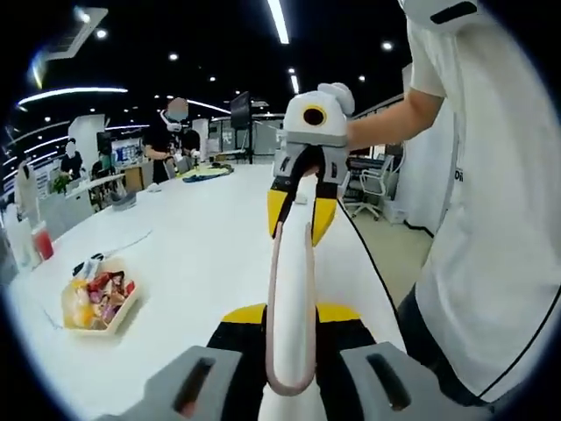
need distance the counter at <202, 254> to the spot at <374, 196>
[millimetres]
2763 millimetres
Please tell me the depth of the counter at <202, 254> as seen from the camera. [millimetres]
374 millimetres
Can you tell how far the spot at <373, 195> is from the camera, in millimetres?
2597 millimetres
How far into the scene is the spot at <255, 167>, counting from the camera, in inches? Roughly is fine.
63 inches
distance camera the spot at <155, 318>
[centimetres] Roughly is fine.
20 centimetres
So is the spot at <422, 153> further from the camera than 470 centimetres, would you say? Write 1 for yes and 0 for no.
0
